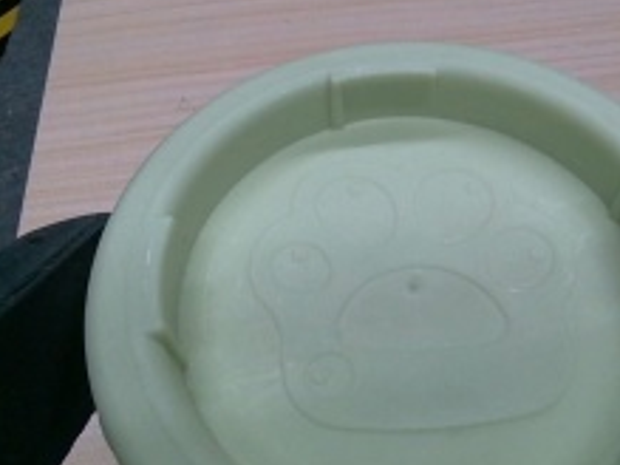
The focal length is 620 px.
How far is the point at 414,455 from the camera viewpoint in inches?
2.76

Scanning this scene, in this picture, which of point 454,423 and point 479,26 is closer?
point 454,423

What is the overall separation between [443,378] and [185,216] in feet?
0.130

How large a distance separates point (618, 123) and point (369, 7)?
160 mm

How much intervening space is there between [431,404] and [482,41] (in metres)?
0.169

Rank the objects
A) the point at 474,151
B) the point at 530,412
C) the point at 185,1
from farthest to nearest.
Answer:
the point at 185,1, the point at 474,151, the point at 530,412

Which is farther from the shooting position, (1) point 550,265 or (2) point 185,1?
(2) point 185,1

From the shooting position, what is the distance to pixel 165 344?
7.4 cm

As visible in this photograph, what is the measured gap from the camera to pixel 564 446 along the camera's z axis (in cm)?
6.8

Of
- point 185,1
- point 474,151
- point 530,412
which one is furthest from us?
point 185,1

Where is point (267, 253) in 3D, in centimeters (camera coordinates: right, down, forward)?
(-0.6, 0.3, 8.6)

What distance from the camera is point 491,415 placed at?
0.072 meters

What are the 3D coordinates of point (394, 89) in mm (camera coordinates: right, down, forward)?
(13, -22, 93)

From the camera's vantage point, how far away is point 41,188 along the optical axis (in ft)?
0.612

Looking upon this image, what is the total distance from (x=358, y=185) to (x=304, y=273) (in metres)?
0.016

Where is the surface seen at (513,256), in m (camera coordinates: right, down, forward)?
(0.028, 0.003, 0.082)

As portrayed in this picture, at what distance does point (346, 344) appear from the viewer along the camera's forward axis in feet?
0.257

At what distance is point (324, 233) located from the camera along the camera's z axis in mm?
86

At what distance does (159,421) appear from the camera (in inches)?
2.60

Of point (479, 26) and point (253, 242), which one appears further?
point (479, 26)

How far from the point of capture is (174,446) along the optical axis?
64 mm

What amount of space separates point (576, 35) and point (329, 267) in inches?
6.77
